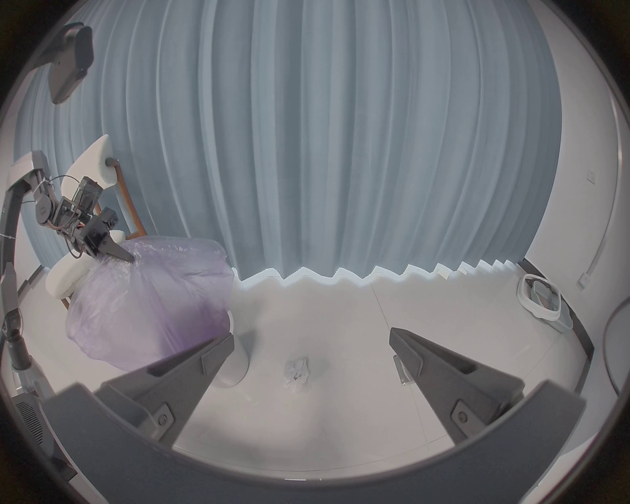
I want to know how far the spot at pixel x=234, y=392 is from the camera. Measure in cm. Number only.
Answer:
39.7
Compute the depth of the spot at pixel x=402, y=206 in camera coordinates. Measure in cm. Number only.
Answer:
63.2
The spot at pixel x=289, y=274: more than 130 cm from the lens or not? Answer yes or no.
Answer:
No
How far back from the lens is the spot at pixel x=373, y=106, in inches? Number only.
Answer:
16.7
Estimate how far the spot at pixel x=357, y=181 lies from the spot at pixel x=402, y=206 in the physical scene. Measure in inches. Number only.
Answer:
8.6
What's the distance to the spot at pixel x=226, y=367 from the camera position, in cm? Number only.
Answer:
36.4
